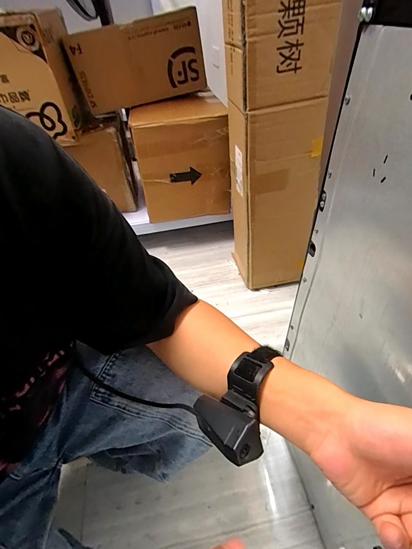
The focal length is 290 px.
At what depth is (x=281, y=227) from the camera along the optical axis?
0.829 m

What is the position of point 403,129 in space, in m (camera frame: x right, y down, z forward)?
(0.144, -0.105, 0.208)

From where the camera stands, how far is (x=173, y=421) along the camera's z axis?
37.5cm

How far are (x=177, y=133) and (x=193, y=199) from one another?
229 millimetres

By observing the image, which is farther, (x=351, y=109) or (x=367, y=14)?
(x=351, y=109)

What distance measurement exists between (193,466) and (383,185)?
25.67 inches

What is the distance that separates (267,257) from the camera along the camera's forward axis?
898 millimetres

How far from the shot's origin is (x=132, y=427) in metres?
0.381

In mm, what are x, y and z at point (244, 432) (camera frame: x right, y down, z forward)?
(31, 127, 230)

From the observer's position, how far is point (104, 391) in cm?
38.0

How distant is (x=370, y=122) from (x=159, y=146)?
75.1 centimetres

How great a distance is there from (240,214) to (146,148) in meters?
0.394

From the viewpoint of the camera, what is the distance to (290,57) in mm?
579

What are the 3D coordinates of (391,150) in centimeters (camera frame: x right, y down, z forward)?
(14.3, -9.5, 22.0)

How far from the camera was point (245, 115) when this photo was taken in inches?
25.07

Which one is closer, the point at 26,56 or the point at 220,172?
the point at 26,56

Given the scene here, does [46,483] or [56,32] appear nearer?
[46,483]

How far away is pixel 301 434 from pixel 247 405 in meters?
0.049

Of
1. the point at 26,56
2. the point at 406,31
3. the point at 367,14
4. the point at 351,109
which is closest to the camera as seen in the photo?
the point at 406,31

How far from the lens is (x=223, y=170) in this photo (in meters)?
0.972

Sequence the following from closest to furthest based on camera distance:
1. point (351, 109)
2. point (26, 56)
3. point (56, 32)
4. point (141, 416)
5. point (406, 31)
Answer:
point (406, 31) < point (351, 109) < point (141, 416) < point (26, 56) < point (56, 32)

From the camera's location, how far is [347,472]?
0.665 ft

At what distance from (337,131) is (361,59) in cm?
6.0
